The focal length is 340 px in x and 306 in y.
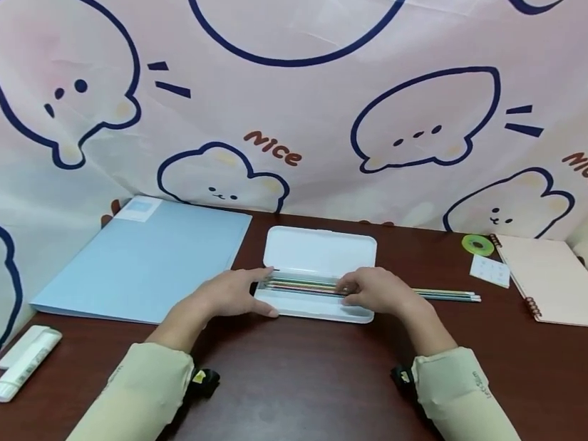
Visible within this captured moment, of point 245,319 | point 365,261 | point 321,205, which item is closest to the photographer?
point 245,319

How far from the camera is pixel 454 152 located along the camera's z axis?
64.6 cm

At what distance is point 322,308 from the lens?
0.546m

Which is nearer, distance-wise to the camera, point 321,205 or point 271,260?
point 271,260

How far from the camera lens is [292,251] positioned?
0.621 meters

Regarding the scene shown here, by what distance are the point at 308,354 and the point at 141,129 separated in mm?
518

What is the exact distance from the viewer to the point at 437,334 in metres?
0.418

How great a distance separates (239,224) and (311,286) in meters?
0.223

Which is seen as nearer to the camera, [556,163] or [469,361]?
[469,361]

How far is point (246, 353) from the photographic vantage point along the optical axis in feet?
1.601

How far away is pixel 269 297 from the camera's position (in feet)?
1.851

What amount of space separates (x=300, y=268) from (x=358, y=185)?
0.233 metres

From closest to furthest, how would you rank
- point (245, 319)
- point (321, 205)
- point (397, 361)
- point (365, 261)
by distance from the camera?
1. point (397, 361)
2. point (245, 319)
3. point (365, 261)
4. point (321, 205)

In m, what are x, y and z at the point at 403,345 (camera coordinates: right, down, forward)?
(0.168, 0.215, 0.503)

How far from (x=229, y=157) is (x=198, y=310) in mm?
321

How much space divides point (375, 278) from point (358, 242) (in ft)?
0.403

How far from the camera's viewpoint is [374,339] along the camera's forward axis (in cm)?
51.4

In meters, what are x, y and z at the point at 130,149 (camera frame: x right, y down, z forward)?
(-0.298, -0.144, 0.669)

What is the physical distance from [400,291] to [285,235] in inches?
9.58

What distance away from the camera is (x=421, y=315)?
0.434 m

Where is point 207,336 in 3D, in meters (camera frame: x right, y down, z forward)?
(-0.129, 0.194, 0.519)

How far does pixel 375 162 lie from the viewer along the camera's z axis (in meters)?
0.663
